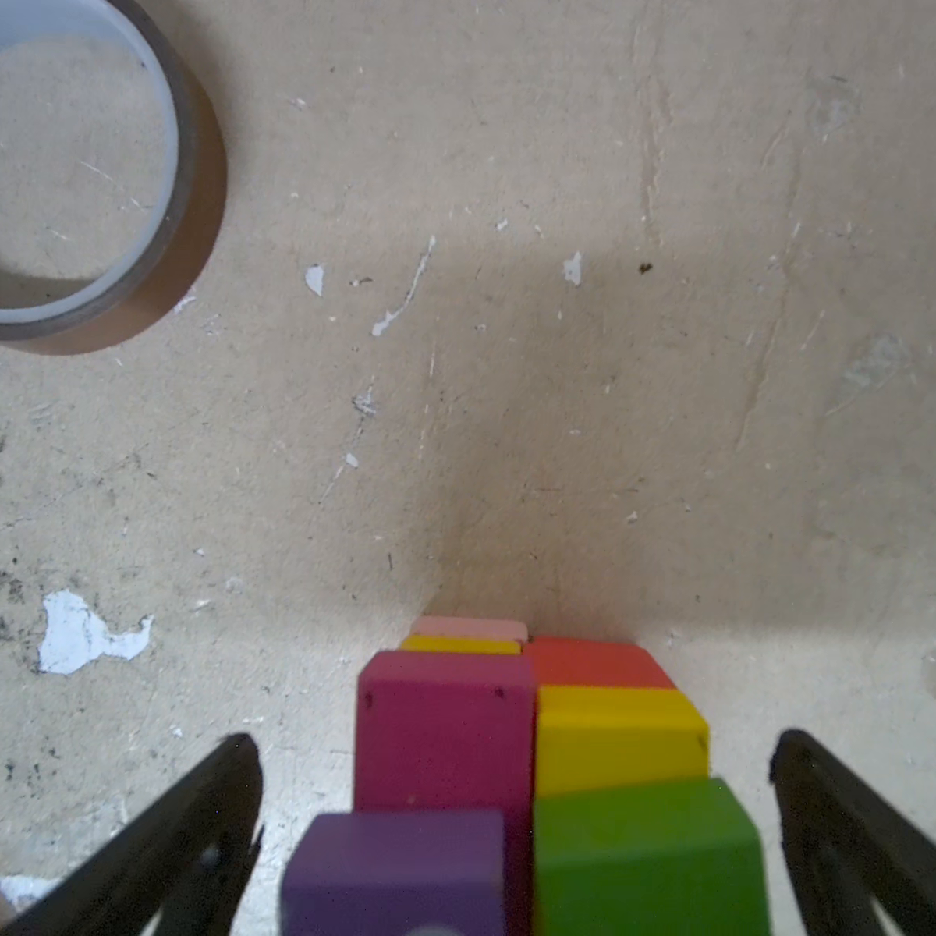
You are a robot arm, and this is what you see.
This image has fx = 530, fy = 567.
the yellow brick at pixel <611, 735> up/down from approach axis (gripper frame)	Up by 1.2 centimetres.
the magenta brick at pixel <444, 732> from gripper fingertips	1.7 centimetres.
the green cube at pixel <647, 856> L/R of the fingertips	Right.
Euclidean distance to the purple cube at pixel <382, 872> from fingertips	2.8 centimetres.
TCP lateral offset to the yellow brick at pixel <611, 735>	Right by 1.7 centimetres.
